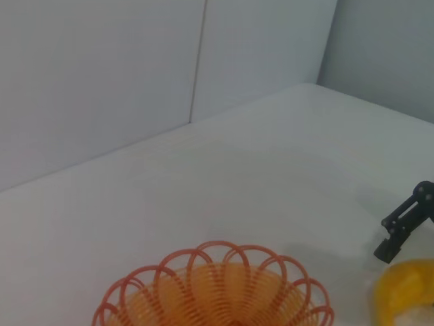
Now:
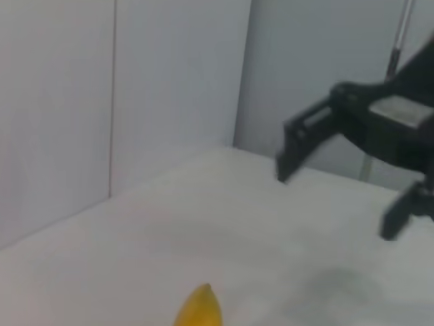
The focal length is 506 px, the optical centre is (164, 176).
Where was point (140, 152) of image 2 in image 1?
[224, 82]
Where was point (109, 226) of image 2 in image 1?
[190, 150]
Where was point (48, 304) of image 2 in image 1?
[135, 212]
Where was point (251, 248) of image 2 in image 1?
[328, 182]
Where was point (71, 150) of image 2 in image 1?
[160, 74]
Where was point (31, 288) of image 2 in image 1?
[119, 196]
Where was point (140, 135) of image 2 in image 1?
[226, 65]
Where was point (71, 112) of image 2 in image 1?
[164, 36]
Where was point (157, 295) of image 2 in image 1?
[234, 215]
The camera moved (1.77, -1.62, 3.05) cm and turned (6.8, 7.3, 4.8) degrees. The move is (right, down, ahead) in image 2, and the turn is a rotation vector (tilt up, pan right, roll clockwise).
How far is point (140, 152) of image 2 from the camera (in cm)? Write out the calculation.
Same point in image 1: (224, 82)
Lens distortion: small
Corrected for the turn = (224, 82) rotated by (-6.8, -7.3, -4.8) degrees = (153, 142)
Parallax in x = 153 − 140 = 13 px
Pixels from centre = 153 − 164 = -11 px
Depth = (focal length × move right − pixels from centre × move ahead) ÷ parallax = (506 × 1.77 − (-11) × 3.05) ÷ 13 = (895.62 − (-33.55)) ÷ 13 = 929.17 ÷ 13 = 71.5 cm
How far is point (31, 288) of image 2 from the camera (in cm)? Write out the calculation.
Same point in image 1: (119, 196)
Lens distortion: small
Corrected for the turn = (119, 196) rotated by (-6.8, -7.3, -4.8) degrees = (56, 264)
Parallax in x = 56 − 31 = 25 px
Pixels from centre = 56 − 164 = -108 px
Depth = (focal length × move right − pixels from centre × move ahead) ÷ parallax = (506 × 1.77 − (-108) × 3.05) ÷ 25 = (895.62 − (-329.4)) ÷ 25 = 1225.02 ÷ 25 = 49.0 cm
